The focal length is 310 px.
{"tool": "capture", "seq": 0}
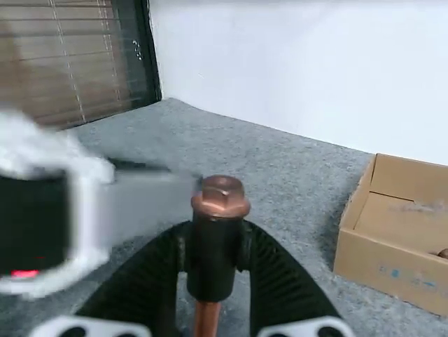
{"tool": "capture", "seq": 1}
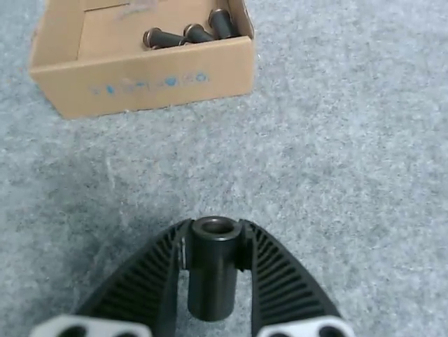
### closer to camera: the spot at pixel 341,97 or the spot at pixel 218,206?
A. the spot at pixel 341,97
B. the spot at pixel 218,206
B

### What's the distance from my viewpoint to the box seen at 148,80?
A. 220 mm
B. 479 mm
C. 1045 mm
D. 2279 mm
A

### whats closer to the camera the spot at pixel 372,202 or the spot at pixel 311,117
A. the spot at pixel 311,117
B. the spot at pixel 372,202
B

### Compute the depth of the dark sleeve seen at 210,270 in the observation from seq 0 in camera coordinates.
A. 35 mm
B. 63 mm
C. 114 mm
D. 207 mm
C

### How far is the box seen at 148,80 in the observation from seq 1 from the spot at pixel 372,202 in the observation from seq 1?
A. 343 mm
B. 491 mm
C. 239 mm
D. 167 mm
D

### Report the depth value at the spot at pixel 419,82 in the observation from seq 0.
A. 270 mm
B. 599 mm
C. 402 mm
C

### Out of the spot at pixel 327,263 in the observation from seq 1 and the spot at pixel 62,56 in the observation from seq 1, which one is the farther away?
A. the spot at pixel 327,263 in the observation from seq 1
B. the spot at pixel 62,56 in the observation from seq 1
B

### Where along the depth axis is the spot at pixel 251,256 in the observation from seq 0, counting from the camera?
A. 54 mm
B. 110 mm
B

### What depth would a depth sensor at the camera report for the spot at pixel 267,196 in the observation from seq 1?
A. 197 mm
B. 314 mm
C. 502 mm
A

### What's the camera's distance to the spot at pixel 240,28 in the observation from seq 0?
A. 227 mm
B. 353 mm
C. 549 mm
C

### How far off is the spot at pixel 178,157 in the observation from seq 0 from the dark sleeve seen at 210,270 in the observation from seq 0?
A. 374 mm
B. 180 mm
A

